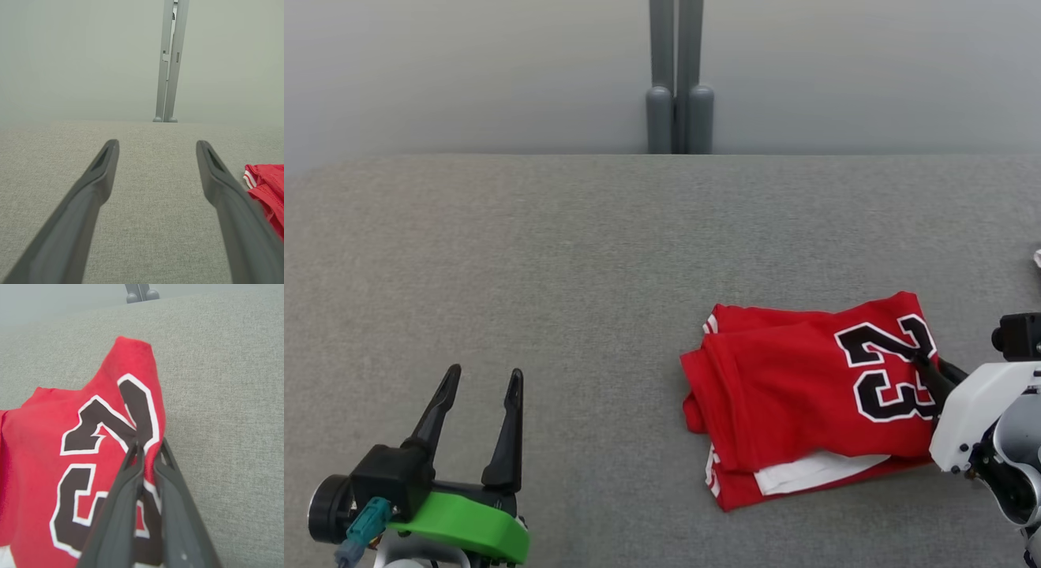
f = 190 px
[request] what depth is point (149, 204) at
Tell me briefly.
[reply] Point (149, 204) is at a depth of 25.6 centimeters.
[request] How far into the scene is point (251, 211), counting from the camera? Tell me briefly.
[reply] The distance from the camera to point (251, 211) is 6.5 centimeters.
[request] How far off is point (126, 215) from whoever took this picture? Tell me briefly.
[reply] The estimated depth of point (126, 215) from the camera is 24.0 centimeters.
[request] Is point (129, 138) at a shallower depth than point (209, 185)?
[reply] no
